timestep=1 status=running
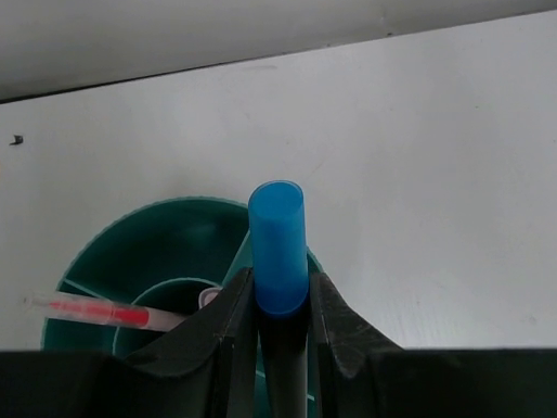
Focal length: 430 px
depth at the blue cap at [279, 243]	4.2 inches
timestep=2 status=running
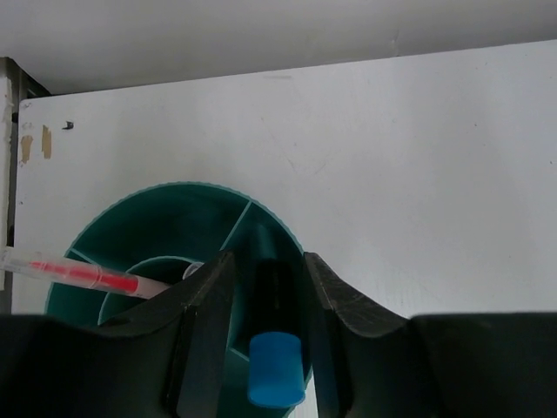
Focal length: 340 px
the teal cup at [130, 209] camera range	8.1 inches
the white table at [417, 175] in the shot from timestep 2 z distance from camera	11.5 inches
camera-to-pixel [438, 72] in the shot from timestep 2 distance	12.2 inches
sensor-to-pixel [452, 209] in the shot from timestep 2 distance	11.2 inches
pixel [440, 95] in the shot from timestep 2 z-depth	12.0 inches
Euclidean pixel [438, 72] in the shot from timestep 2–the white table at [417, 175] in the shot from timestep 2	4.0 inches
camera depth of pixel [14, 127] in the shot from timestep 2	12.1 inches
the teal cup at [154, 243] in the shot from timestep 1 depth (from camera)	10.8 inches
